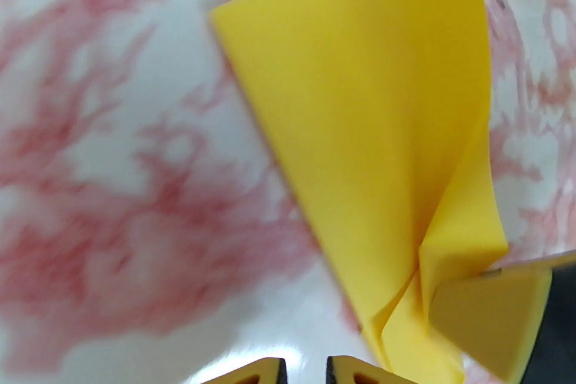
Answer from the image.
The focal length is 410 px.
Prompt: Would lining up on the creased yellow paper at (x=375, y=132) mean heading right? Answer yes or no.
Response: Yes.

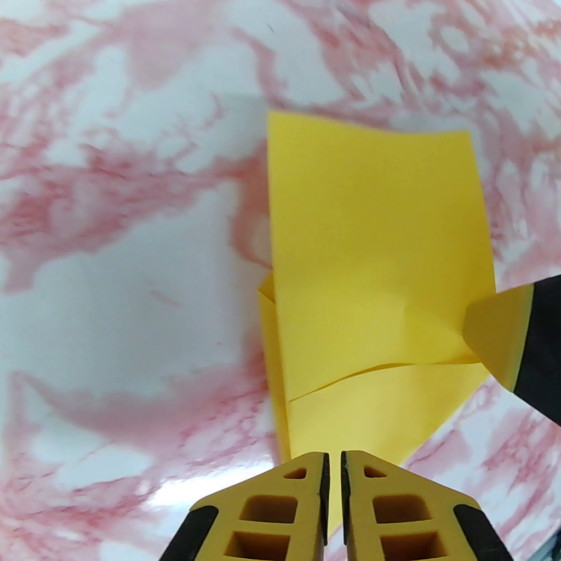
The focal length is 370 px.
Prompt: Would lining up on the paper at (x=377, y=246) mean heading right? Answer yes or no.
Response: Yes.

